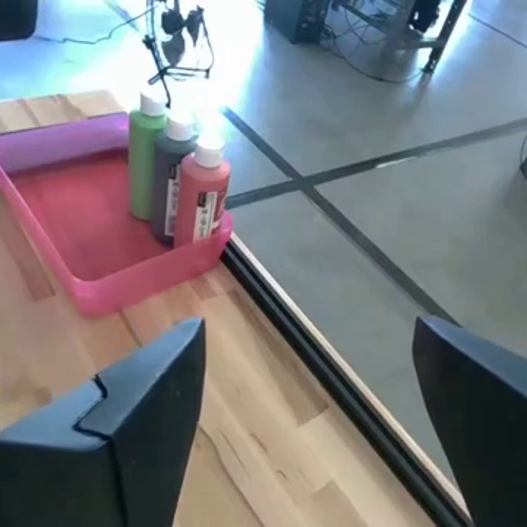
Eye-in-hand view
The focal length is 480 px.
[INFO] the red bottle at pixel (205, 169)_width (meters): 0.05
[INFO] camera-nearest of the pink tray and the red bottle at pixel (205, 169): red bottle
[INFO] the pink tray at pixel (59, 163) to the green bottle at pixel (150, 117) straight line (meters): 0.20
